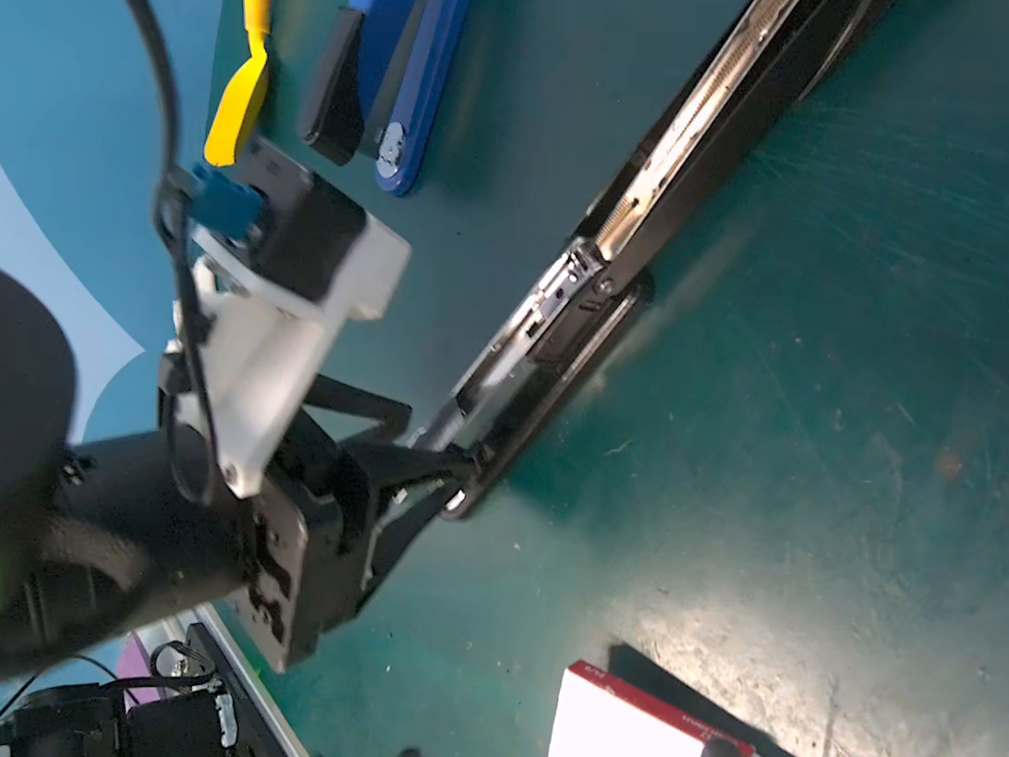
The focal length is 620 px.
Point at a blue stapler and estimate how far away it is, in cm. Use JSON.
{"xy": [390, 54], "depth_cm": 30.9}
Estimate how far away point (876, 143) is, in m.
0.18
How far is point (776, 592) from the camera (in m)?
0.20
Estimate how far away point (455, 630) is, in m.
0.31
